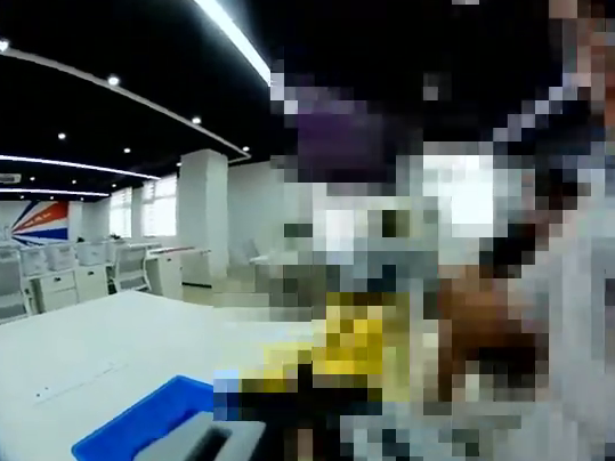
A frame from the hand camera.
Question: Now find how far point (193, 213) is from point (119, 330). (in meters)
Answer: About 3.75 metres

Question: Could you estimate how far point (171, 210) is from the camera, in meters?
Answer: About 4.58 metres

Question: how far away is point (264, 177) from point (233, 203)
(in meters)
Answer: About 0.80 metres

